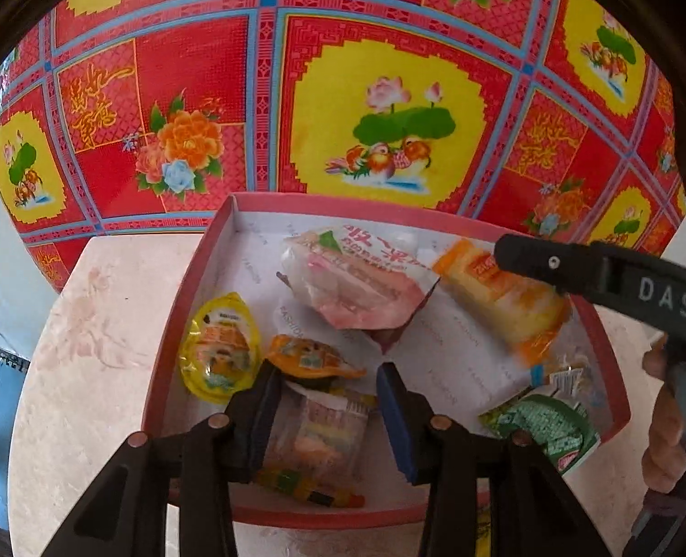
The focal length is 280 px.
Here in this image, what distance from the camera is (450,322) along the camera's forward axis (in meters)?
0.16

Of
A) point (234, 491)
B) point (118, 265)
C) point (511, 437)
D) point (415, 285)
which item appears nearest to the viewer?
point (511, 437)

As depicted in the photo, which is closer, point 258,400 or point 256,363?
point 258,400

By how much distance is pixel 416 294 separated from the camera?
0.12m

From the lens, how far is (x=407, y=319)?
0.11 m

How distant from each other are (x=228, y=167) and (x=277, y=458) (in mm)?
156

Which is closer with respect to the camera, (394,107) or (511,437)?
(511,437)

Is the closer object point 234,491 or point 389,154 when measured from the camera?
point 234,491

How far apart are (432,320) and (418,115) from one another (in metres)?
0.12

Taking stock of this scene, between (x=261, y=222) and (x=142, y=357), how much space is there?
11.1cm

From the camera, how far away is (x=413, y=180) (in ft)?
0.55

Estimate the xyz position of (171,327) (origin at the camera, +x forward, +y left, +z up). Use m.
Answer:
(0.097, 0.070, -0.019)

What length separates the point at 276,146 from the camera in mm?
145

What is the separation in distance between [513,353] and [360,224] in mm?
133

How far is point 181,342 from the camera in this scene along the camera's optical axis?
0.338 ft

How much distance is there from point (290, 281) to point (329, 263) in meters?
0.02

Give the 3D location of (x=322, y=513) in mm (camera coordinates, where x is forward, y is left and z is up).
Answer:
(79, 6, -90)

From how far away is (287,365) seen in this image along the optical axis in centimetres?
10.4

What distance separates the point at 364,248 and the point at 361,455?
10.1cm

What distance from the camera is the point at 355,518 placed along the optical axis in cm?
6.6

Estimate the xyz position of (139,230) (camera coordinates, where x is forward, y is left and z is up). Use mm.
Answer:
(171, 155, 40)

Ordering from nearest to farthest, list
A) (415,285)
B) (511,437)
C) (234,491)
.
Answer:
(511,437)
(234,491)
(415,285)

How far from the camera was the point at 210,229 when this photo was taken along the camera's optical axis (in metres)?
0.14
